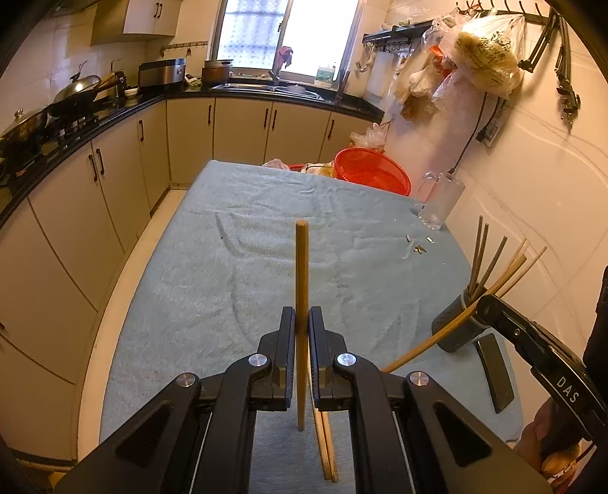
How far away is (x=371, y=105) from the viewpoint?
4.754 ft

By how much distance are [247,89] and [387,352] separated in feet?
5.285

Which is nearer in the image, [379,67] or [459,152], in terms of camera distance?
[459,152]

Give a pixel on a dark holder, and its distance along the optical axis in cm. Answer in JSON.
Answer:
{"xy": [455, 340], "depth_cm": 29.5}

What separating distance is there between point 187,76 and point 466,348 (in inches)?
87.43

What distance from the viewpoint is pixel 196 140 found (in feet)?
4.419

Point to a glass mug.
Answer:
(441, 201)

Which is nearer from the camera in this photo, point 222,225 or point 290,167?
point 222,225

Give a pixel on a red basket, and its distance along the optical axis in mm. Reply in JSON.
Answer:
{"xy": [374, 171], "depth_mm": 1022}

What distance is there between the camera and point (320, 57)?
143.7 centimetres

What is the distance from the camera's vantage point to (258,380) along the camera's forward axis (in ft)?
0.238

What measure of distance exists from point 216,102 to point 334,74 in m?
1.018

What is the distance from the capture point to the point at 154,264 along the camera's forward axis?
31.4 cm

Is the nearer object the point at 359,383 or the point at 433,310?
the point at 359,383

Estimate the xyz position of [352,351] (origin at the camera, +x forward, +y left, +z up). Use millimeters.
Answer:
(293, -69, -134)

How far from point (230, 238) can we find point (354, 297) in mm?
229

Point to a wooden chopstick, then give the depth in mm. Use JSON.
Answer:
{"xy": [302, 266], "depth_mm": 101}

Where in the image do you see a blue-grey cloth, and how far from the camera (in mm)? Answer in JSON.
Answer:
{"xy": [236, 266], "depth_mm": 351}

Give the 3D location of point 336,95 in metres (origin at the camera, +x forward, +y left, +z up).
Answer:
(1.577, -0.280, 1.283)

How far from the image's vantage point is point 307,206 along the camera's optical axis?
502mm

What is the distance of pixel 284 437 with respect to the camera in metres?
0.197

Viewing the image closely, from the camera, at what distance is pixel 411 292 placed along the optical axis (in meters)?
0.393
